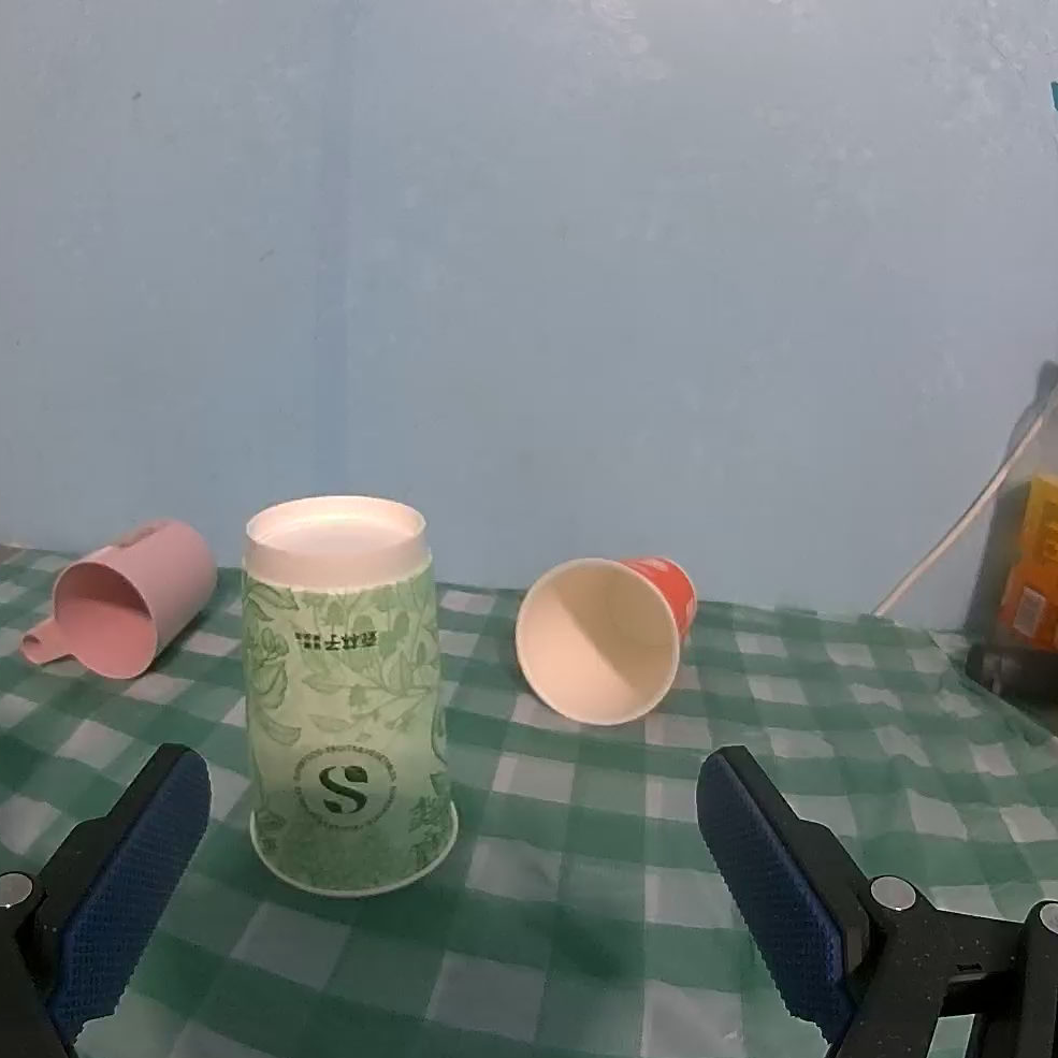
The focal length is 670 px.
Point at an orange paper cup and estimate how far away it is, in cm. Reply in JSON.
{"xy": [604, 628], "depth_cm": 36.2}
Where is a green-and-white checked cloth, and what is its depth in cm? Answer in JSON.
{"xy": [545, 1055], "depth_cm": 16.4}
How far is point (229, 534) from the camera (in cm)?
49.0
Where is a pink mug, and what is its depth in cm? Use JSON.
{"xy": [115, 604], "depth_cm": 38.4}
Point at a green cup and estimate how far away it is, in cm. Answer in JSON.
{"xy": [353, 812], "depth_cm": 21.1}
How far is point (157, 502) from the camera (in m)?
0.49
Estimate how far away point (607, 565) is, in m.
0.31
